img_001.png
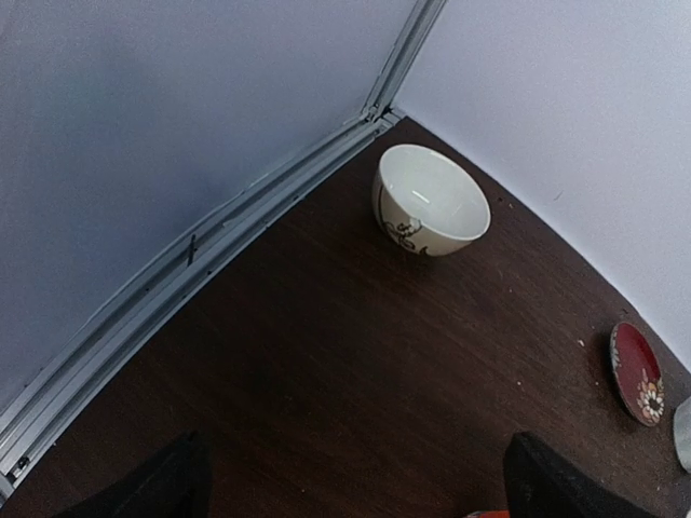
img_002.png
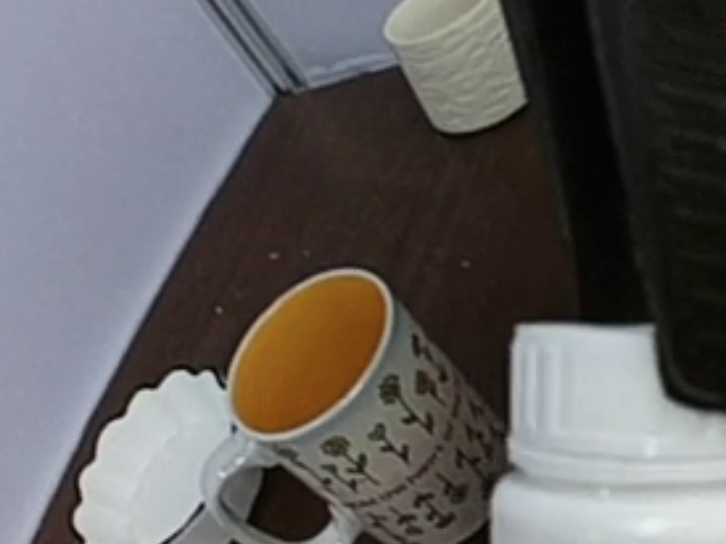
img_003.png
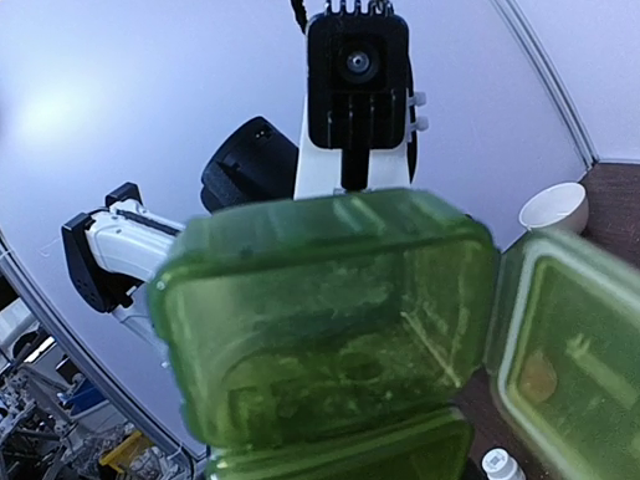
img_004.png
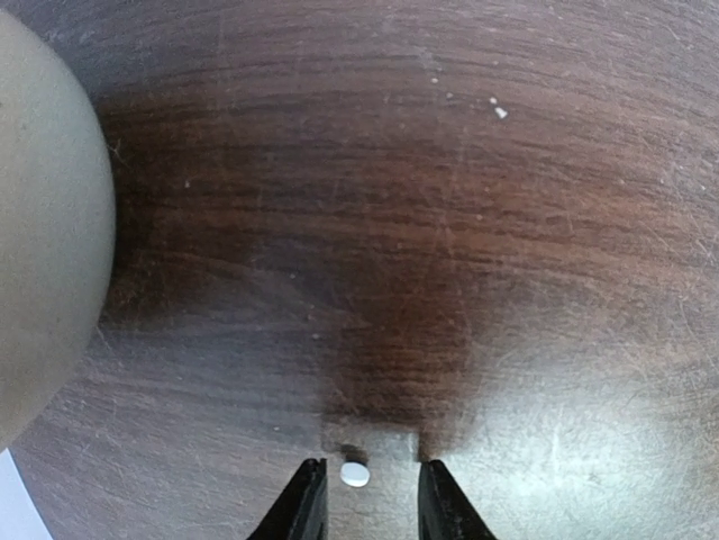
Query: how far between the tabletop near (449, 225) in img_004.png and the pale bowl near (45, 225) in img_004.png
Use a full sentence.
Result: The estimated distance from the pale bowl near (45, 225) in img_004.png to the tabletop near (449, 225) in img_004.png is 8.4cm.
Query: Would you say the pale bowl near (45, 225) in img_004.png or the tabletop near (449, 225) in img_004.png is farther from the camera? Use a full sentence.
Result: Of the pale bowl near (45, 225) in img_004.png and the tabletop near (449, 225) in img_004.png, the more distant from the viewpoint is the tabletop.
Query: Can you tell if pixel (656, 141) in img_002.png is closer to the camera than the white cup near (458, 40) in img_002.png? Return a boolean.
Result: true
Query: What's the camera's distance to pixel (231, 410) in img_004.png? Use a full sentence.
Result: Relative to the camera, pixel (231, 410) in img_004.png sits at a depth of 10.4cm.
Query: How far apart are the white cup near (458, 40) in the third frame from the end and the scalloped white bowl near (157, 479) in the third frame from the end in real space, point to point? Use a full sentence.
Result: Taking depth into account, the white cup near (458, 40) in the third frame from the end and the scalloped white bowl near (157, 479) in the third frame from the end are 35.0cm apart.
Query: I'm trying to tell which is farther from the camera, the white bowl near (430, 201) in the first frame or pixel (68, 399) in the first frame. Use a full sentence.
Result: Out of the white bowl near (430, 201) in the first frame and pixel (68, 399) in the first frame, the one further from the camera is the white bowl near (430, 201) in the first frame.
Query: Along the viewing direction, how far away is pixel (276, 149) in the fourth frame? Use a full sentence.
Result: The estimated depth of pixel (276, 149) in the fourth frame from the camera is 8.8cm.
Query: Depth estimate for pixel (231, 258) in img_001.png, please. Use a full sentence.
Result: Pixel (231, 258) in img_001.png lies at roughly 27.8cm from the camera.
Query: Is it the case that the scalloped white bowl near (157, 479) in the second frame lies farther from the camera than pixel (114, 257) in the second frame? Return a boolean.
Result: false
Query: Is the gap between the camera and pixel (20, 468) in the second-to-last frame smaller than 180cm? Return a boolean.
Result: false
